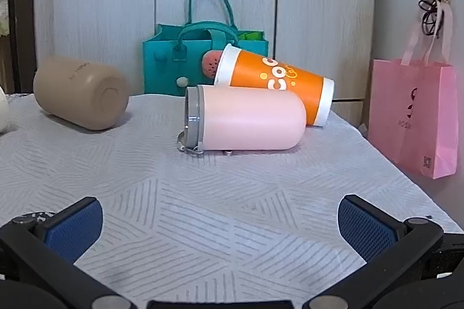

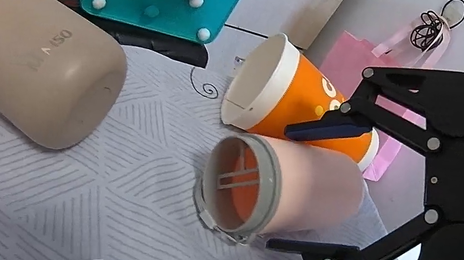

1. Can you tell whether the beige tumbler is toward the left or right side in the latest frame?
Left
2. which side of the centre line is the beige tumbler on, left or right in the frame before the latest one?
Left
